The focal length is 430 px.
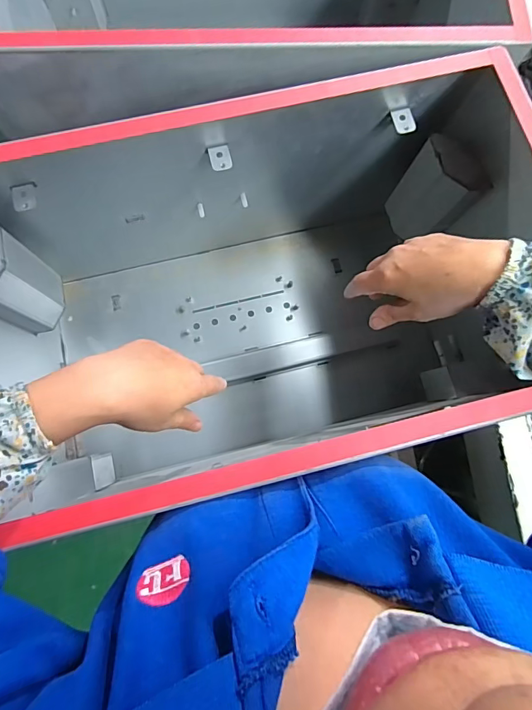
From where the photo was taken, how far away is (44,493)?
0.44 m

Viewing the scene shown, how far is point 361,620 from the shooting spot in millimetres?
218

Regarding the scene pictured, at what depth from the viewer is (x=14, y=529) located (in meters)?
0.28

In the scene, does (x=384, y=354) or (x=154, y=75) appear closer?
(x=154, y=75)

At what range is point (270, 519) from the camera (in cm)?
28.0

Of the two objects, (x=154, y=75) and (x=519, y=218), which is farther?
(x=519, y=218)

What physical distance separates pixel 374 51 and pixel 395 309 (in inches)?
9.38

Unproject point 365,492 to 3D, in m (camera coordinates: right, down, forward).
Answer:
(0.064, 0.088, 0.293)

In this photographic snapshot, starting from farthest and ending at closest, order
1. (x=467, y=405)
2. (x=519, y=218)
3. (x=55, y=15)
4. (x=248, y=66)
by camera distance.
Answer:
(x=55, y=15)
(x=519, y=218)
(x=248, y=66)
(x=467, y=405)

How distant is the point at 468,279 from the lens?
0.30 metres

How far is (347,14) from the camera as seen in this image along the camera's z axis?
0.60 meters

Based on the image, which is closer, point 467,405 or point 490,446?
point 467,405

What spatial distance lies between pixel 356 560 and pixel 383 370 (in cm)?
43.3

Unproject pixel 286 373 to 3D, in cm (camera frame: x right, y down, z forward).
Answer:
(2.7, 2.3, 61.5)

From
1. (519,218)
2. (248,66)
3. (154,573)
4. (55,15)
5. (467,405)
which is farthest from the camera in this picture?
(55,15)

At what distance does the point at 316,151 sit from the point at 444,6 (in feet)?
0.91

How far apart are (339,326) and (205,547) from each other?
1.360 feet

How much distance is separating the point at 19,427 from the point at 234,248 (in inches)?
17.70

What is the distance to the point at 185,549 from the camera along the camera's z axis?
274 millimetres

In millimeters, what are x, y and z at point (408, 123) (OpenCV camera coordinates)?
(143, -235, 415)

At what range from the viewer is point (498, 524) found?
64.8 cm

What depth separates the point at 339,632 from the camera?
21.3 centimetres

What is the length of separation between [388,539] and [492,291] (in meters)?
0.18
